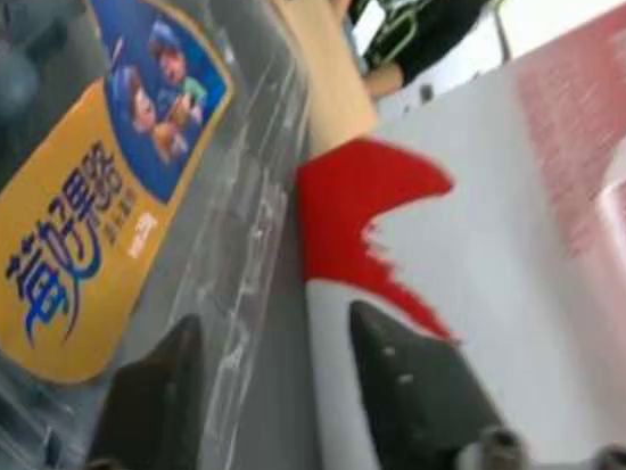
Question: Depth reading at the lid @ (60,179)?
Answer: 16.6 centimetres

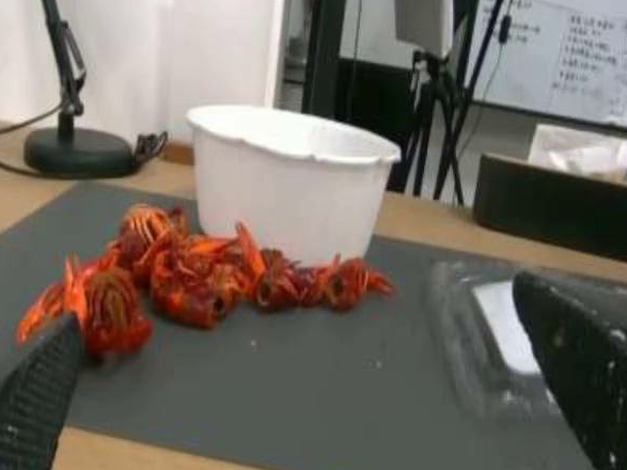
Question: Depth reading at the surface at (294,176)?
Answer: 46.1 centimetres

